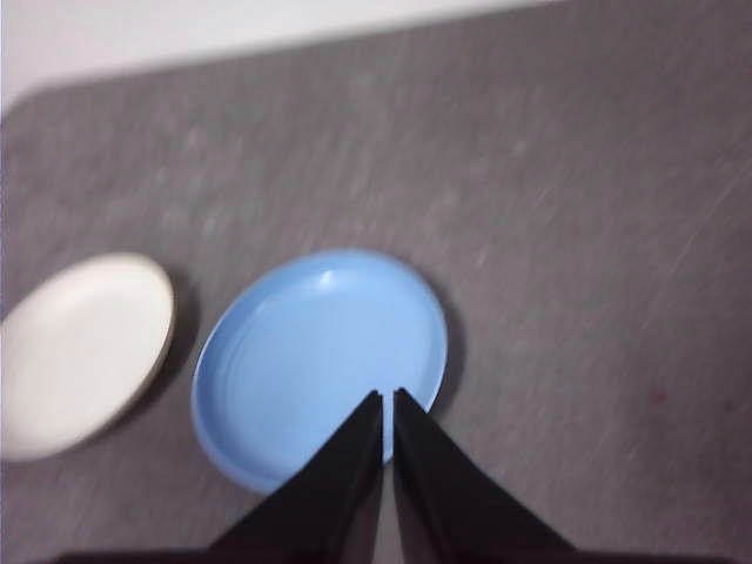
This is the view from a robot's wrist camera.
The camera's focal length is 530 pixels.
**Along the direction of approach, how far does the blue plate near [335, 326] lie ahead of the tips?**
roughly 0.289 metres

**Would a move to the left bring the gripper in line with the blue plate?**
yes

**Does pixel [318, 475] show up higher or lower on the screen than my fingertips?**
lower

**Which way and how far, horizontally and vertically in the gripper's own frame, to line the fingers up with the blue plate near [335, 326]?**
0.041 metres to the left; 0.121 metres down

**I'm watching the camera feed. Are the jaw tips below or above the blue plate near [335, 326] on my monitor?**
below

